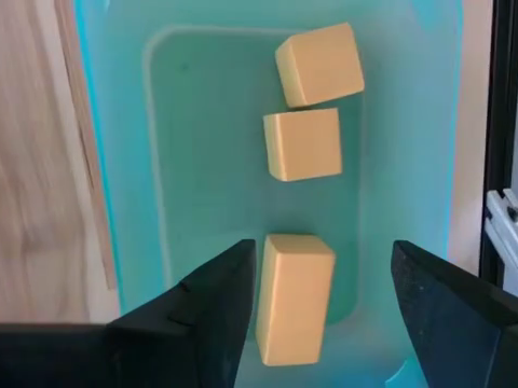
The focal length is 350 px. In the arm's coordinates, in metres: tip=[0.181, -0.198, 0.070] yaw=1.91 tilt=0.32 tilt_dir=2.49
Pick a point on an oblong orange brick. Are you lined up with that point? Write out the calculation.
Oblong orange brick: pixel (295, 299)
Going straight down, the gripper lands at: (274, 205)
Gap right in the picture: about 0.001 m
Gap up in the picture: about -0.037 m
Picture right, in the arm's axes = (cos(yaw), sin(yaw)) = (cos(1.91), sin(1.91)) = (-0.333, 0.943)
Picture up, in the arm's axes = (-sin(yaw), cos(yaw)) = (-0.943, -0.333)
Move = gap right * picture right + gap up * picture up = 0.001 * (-0.333, 0.943) + (-0.037) * (-0.943, -0.333) = (0.035, 0.013) m
Goal = tip + move = (0.181, -0.198) + (0.035, 0.013) = (0.216, -0.185) m
Length of the move = sqrt(0.035^2 + 0.013^2) = 0.037 m
Lined up (within 0.02 m)? 0.037 >= 0.02, so no
